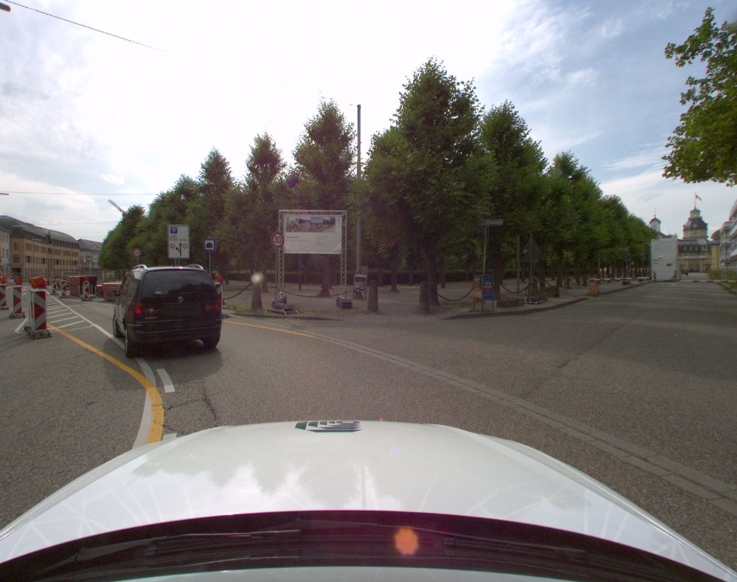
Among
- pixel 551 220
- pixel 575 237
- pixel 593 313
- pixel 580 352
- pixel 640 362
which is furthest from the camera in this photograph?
pixel 575 237

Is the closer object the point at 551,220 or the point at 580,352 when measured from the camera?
the point at 580,352

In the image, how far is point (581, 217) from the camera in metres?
31.6

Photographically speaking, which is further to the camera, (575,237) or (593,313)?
(575,237)

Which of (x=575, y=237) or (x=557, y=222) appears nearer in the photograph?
(x=557, y=222)

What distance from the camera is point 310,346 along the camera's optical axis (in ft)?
26.7

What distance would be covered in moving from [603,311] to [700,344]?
6.96 m

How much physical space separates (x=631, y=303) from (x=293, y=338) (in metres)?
16.5

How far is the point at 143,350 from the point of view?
6615mm

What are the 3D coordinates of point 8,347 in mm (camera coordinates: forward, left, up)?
(8207, 8285, -1290)

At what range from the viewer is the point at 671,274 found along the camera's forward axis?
5739 cm

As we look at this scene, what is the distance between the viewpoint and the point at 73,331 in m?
10.2

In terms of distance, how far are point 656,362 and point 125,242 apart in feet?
209

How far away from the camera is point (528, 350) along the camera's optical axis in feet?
25.6

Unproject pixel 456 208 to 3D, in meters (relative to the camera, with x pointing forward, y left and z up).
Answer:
(14.03, -2.96, 2.86)

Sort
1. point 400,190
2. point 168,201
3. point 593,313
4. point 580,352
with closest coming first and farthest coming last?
1. point 580,352
2. point 400,190
3. point 593,313
4. point 168,201

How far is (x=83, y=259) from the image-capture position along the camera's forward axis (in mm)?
48840

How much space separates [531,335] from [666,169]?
28.6 feet

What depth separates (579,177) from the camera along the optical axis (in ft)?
106

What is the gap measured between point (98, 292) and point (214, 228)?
9.21 meters

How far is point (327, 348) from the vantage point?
7.85 meters

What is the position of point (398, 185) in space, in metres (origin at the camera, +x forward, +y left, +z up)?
(13.71, -0.96, 3.62)

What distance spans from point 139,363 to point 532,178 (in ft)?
63.5
